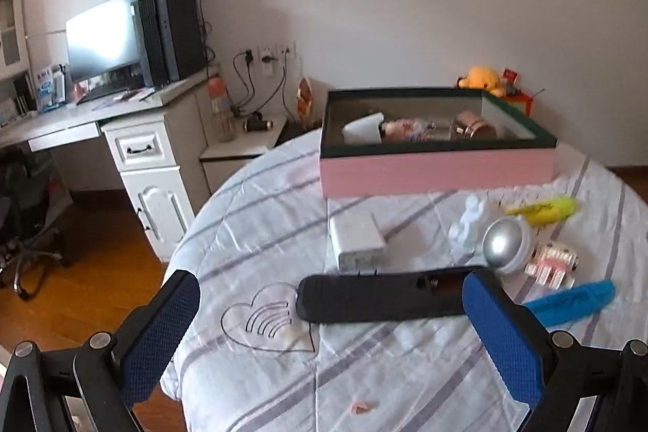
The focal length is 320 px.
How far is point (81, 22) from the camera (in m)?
1.077
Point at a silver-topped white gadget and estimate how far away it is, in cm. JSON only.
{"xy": [505, 248], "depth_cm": 20.3}
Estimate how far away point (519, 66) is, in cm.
128.7
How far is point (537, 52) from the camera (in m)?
1.239
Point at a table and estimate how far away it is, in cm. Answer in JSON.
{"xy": [387, 409], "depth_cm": 13.9}
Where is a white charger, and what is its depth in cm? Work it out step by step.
Location: (355, 240)
Edge pixels: (332, 247), (382, 236)
Apparent size = √((382 − 332)² + (247 − 236)²) = 51 px
Real size ≈ 4.1 cm
Distance from the camera = focal length × real size / apparent size = 320 × 4.1 / 51 = 25.7 cm
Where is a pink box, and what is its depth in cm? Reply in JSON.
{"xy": [439, 174], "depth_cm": 32.2}
